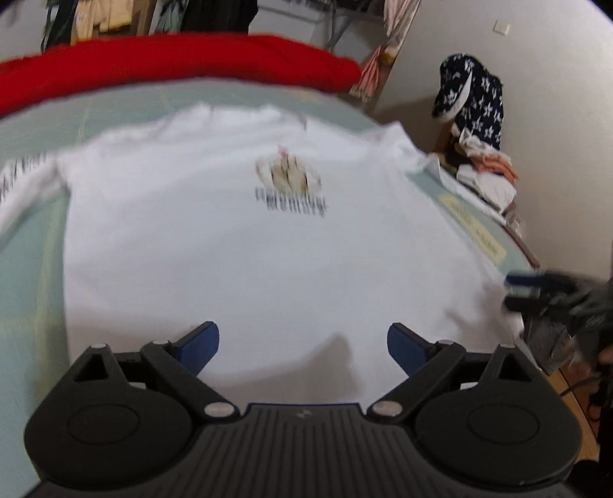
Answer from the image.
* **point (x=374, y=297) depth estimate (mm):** 239
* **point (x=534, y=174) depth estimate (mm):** 1031
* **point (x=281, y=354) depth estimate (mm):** 176
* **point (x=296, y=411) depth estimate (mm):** 59
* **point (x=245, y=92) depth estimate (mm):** 588
